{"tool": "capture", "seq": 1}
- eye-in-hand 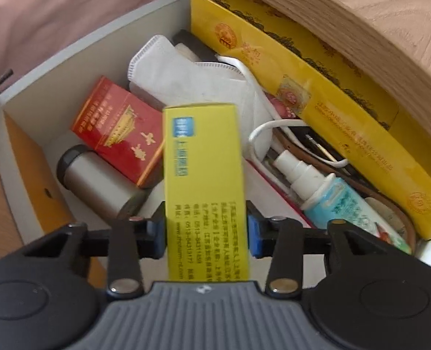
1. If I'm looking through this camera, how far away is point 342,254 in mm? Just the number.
70
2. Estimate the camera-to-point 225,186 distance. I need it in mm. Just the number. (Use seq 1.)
124
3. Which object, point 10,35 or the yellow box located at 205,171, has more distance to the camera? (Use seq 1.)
point 10,35
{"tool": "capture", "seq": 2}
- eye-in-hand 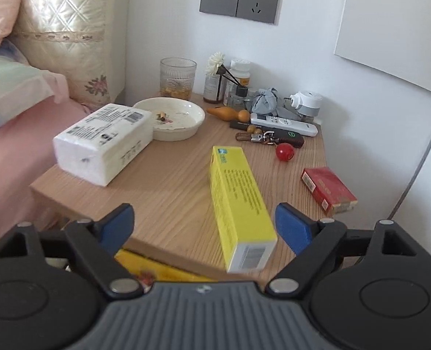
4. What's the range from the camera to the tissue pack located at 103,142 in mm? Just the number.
310
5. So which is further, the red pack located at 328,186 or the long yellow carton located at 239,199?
red pack
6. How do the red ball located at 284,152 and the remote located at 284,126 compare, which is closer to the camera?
red ball
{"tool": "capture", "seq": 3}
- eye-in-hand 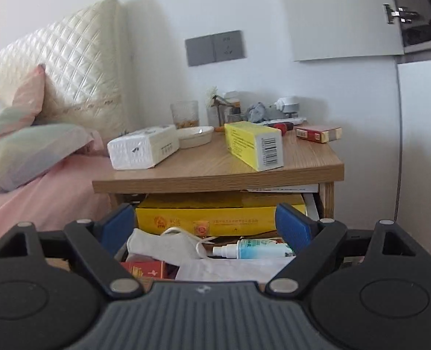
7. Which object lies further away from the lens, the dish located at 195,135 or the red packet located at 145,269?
dish
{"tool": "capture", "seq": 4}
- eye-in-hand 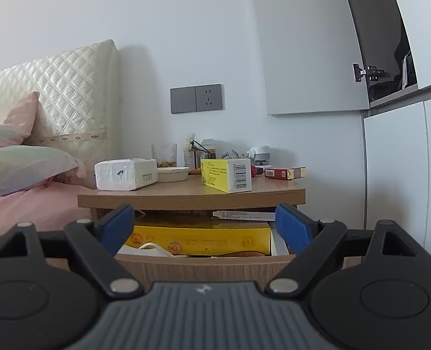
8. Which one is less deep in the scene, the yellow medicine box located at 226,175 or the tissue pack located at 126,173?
yellow medicine box
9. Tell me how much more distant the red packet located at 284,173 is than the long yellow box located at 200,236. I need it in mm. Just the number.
85
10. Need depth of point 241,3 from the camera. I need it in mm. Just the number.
814
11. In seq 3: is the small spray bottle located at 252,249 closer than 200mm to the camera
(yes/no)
No
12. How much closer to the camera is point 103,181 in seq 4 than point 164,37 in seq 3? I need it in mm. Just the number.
258
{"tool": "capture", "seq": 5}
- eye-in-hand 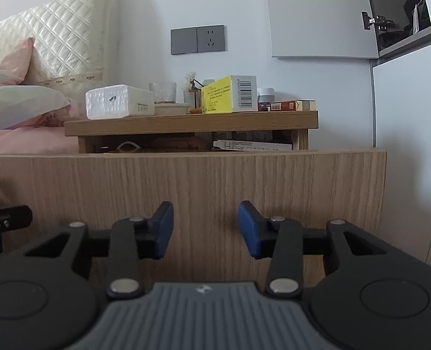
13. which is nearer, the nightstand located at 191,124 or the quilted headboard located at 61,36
nightstand
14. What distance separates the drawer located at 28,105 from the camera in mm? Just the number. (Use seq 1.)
175
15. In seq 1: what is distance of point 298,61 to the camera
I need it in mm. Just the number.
160
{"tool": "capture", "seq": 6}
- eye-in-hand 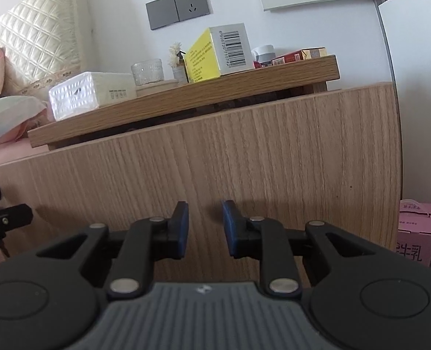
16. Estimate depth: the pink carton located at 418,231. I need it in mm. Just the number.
420
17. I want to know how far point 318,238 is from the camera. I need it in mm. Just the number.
84
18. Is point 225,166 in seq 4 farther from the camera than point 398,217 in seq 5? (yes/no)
No
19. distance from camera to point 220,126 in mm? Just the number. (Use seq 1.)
130
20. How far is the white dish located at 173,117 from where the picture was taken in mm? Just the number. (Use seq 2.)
500
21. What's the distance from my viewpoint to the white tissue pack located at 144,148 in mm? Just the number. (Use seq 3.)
447
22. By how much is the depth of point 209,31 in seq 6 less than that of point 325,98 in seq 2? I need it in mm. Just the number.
327
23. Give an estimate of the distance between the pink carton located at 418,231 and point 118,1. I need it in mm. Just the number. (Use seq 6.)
956
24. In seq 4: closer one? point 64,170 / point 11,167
point 11,167
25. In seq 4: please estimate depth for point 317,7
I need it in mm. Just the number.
756
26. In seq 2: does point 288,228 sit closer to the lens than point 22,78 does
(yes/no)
Yes
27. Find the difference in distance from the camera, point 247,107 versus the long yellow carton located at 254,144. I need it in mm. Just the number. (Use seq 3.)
421
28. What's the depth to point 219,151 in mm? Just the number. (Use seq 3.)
519
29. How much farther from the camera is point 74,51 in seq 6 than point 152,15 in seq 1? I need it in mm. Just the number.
411
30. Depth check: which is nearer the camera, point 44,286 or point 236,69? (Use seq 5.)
point 44,286
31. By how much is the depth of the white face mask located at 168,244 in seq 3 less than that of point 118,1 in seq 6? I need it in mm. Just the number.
246
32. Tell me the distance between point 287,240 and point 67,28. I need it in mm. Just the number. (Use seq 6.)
782
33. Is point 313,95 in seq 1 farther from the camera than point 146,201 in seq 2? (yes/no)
No
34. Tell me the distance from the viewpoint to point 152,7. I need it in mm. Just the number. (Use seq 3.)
733
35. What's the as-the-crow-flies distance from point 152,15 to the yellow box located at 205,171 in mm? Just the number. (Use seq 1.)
159
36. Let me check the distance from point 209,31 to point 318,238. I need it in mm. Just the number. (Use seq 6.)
231
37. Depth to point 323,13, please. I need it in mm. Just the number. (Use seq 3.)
620
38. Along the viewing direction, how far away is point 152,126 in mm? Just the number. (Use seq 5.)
382
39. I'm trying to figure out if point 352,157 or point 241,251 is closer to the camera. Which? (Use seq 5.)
point 352,157
